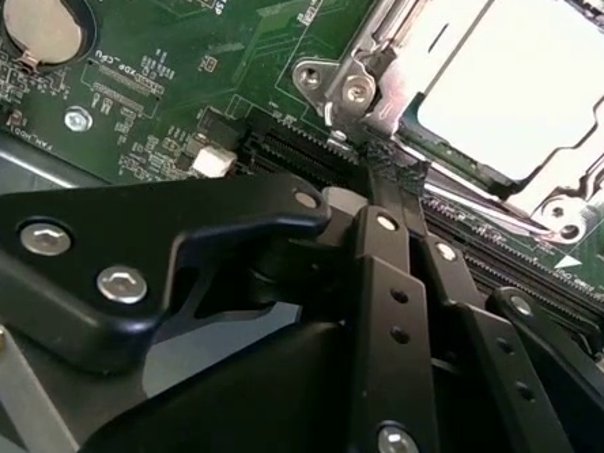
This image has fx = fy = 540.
[request] Depth to the spot at (206,193), please. Report lengths in mm.
[reply] roughly 101 mm
[request] Can you measure the spot at (206,193) to the spot at (531,325), in mm?
[reply] roughly 70 mm
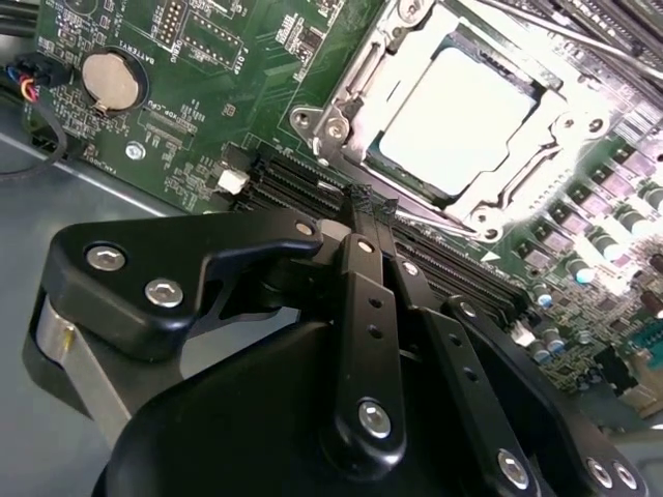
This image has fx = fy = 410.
[request] Depth to the spot at (639,60), please. Report lengths in mm.
[reply] roughly 137 mm
[request] Can you measure the spot at (78,197) to the spot at (639,60), in mm?
[reply] roughly 208 mm
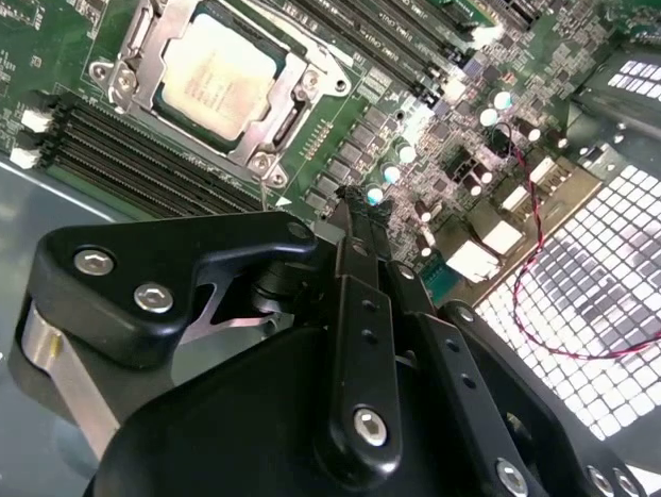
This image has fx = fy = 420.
[request] Depth to the spot at (196,45), please. Report lengths in mm.
[reply] roughly 177 mm
[request] Can you measure the spot at (599,374) to the spot at (407,165), in mm?
[reply] roughly 123 mm
